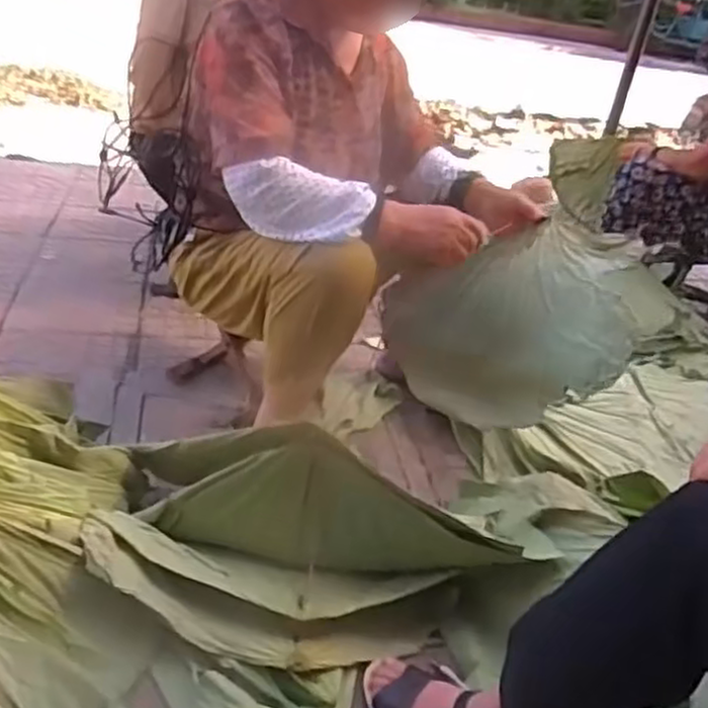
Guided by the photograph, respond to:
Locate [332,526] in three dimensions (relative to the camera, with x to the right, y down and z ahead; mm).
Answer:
(-32, 250, 1080)

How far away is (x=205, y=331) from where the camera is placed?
1.858 m

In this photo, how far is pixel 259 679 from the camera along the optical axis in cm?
92.5

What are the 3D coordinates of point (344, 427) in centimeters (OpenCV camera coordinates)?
(-1.9, 14.7, 148.8)

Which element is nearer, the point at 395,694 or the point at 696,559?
the point at 696,559

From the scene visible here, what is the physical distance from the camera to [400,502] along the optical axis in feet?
3.480

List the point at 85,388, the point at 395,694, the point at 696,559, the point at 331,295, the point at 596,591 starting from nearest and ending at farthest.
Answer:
1. the point at 696,559
2. the point at 596,591
3. the point at 395,694
4. the point at 331,295
5. the point at 85,388

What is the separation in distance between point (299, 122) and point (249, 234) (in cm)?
19.3

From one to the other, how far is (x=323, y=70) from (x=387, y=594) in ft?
2.712

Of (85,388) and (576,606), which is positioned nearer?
(576,606)

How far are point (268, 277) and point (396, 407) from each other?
0.575 metres

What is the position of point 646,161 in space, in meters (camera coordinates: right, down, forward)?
(0.844, -0.555, 2.147)

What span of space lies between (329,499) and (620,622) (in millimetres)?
499

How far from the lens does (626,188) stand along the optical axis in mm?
2149

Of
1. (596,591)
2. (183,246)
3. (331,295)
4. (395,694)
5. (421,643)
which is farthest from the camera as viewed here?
(183,246)

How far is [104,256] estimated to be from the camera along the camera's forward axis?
206.7cm

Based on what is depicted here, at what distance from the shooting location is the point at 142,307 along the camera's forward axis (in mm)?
1859

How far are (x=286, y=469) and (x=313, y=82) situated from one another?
0.616 metres

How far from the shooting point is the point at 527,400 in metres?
1.167

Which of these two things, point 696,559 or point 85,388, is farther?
point 85,388

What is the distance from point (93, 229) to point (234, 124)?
4.076 ft

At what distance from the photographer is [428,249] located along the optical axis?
116.2 centimetres

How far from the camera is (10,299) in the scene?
73.43 inches
